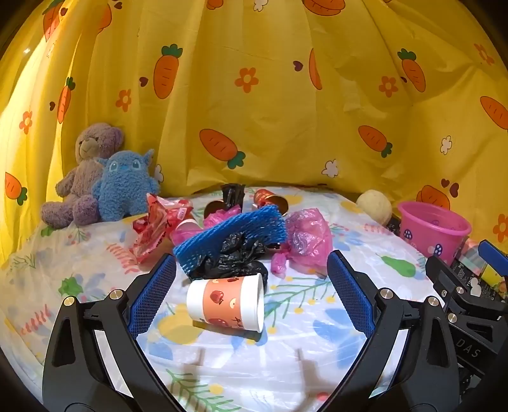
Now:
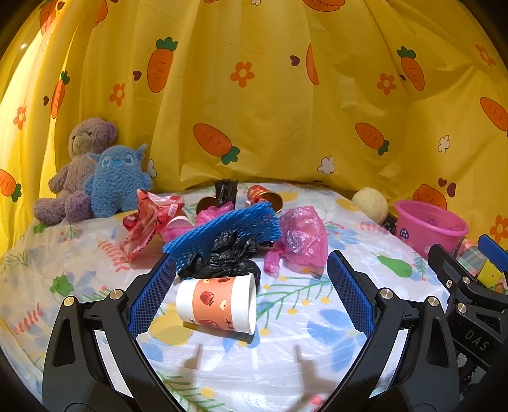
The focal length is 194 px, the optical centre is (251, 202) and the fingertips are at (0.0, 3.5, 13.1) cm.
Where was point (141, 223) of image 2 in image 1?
[150, 226]
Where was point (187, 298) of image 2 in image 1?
[197, 297]
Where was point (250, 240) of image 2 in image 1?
[258, 242]
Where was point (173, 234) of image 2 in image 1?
[183, 237]
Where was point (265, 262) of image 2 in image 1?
[272, 264]
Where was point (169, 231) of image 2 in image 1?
[178, 234]
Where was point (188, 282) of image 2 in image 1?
[197, 282]
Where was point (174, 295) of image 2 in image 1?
[183, 295]
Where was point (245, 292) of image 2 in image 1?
[253, 291]
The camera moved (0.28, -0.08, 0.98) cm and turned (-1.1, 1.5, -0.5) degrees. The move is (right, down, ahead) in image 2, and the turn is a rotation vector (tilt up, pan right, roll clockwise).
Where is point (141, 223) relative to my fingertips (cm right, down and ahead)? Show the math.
Same point in image 1: (150, 226)
Lens distortion: too large to triangulate
Depth ~ 26.1 cm
Right of the camera ~ -16.9 cm
Down from the camera ~ 3.3 cm
From the fingertips = (right, down, depth) - fingertips = (-16.9, 3.3, 26.1) - (0.0, 3.5, 13.1) = (-16.9, -0.2, 13.0) cm
Between the fingers? no
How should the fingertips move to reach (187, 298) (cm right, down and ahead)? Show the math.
Same point in image 1: (197, 297)
Lens distortion: too large to triangulate
Depth ~ 17.5 cm
Right of the camera ~ -6.7 cm
Down from the camera ~ 10.0 cm
From the fingertips = (right, down, depth) - fingertips = (-6.7, 10.0, 17.5) - (0.0, 3.5, 13.1) = (-6.7, 6.5, 4.4) cm
Between the fingers? no
